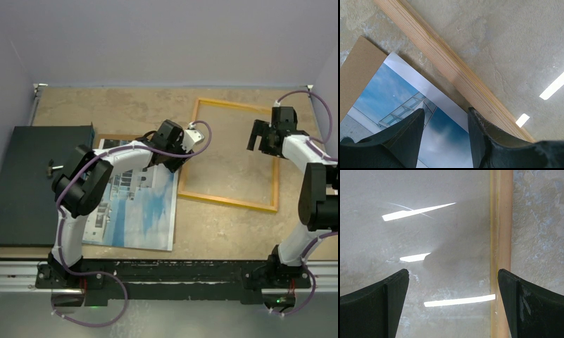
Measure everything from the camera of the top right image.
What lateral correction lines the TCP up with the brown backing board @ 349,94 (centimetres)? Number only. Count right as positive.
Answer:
-10.6
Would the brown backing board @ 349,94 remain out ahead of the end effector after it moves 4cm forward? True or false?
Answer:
false
